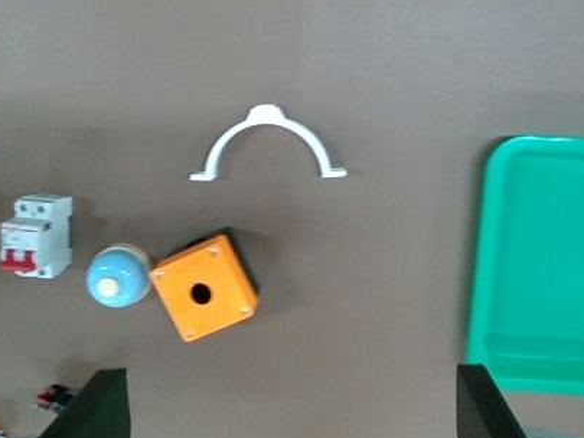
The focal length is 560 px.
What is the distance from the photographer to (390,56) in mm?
526

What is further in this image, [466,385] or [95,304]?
[95,304]

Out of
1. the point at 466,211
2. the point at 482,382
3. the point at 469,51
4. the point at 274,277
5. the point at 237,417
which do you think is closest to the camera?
the point at 482,382

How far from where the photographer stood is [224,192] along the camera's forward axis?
0.576 m

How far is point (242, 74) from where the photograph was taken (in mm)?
544

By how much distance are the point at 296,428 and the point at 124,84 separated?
41.3 centimetres

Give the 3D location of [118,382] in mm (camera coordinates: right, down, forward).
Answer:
(-44, 42, 150)

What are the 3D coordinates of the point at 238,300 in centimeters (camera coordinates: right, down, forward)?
(-4.9, 7.5, 53.6)

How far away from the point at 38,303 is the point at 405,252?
0.398 m

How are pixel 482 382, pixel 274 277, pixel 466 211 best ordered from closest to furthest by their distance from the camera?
pixel 482 382, pixel 466 211, pixel 274 277

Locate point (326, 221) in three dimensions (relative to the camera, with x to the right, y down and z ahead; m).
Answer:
(0.036, 0.002, 0.574)

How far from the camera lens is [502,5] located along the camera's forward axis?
0.503 metres

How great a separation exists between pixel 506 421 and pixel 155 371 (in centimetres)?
56.6

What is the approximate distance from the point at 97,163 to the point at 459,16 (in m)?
0.389

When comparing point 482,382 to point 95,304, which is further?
point 95,304

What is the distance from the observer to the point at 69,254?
605mm

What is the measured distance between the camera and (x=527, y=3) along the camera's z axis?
50.1 centimetres

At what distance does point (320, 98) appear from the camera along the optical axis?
21.37 inches

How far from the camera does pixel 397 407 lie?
2.037ft

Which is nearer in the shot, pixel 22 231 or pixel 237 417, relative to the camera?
pixel 22 231

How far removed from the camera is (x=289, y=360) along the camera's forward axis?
61.8 centimetres

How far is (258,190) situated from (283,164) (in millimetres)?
37

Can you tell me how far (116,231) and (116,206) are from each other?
26mm
